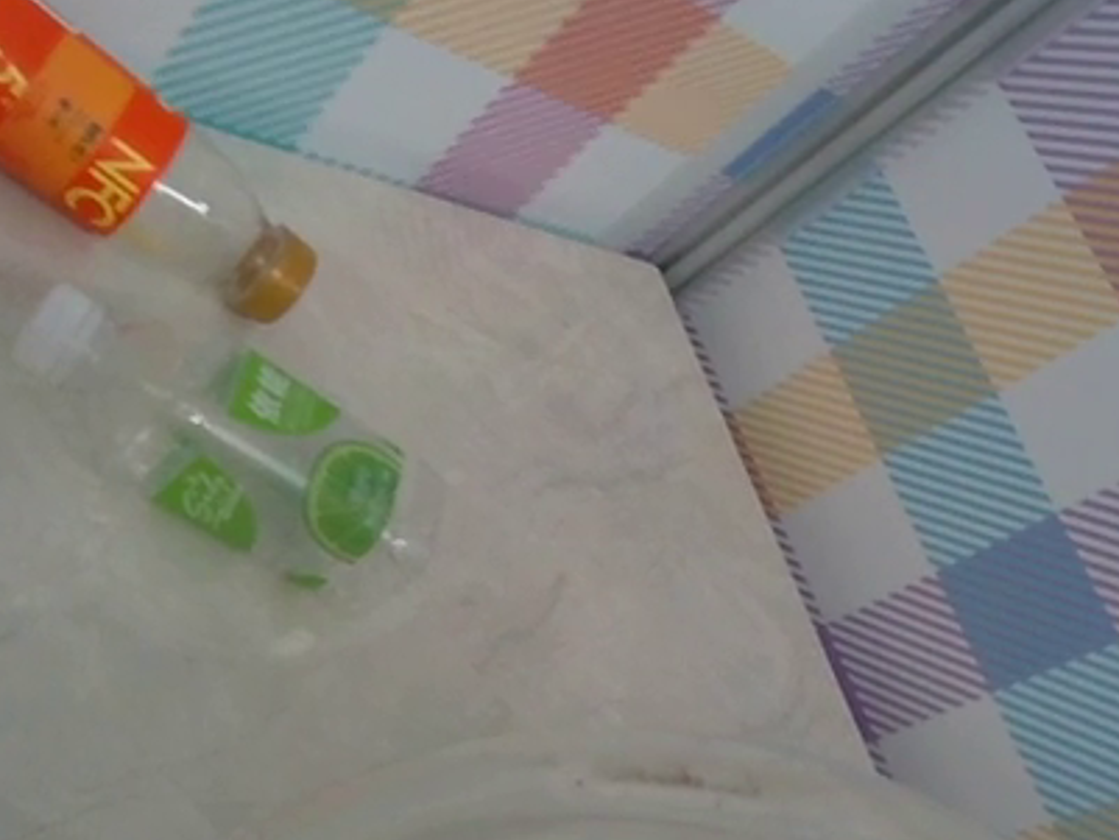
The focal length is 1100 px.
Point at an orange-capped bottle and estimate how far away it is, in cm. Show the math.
Position in the image: (23, 90)
Opposite edges: (67, 215), (158, 102)
Apparent size = √((158 - 67)² + (215 - 102)²) = 145 px
True size ≈ 5.5 cm
Distance from the camera = focal length × true size / apparent size = 1100 × 5.5 / 145 = 41.7 cm
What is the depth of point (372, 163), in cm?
61.3
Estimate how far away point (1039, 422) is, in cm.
68.9
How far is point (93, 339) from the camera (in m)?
0.368
